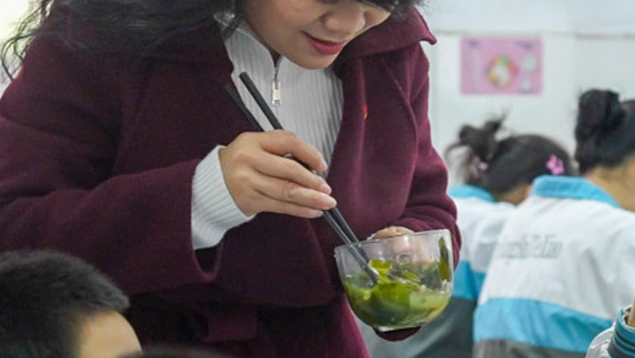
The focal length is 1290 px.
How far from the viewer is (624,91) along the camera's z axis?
5466 mm

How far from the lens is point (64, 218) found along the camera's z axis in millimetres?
1381

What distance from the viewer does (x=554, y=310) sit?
8.69 feet

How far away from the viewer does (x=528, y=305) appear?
2.70 metres

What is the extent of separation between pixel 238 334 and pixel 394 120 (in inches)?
12.6

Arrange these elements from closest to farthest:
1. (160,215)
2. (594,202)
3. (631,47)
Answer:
1. (160,215)
2. (594,202)
3. (631,47)

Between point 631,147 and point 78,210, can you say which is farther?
point 631,147

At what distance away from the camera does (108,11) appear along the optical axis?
4.69 ft

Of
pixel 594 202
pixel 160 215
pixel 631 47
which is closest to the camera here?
pixel 160 215

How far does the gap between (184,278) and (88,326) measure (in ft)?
0.57

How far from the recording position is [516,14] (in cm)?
520

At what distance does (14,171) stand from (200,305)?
0.25 metres

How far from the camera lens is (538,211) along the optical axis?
2.79 metres

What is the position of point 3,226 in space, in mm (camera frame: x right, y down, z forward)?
(-331, 50, 1403)

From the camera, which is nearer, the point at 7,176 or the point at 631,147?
the point at 7,176

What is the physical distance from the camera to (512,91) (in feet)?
17.0

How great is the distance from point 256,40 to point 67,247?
330mm

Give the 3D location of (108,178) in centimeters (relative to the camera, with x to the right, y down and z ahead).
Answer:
(-23, 0, 147)

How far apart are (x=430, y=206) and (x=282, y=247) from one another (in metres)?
0.26

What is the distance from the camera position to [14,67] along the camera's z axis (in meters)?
1.57

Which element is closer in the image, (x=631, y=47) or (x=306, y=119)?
(x=306, y=119)

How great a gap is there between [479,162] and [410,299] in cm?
243

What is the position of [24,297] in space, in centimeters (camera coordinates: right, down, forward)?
(-27, 11, 122)
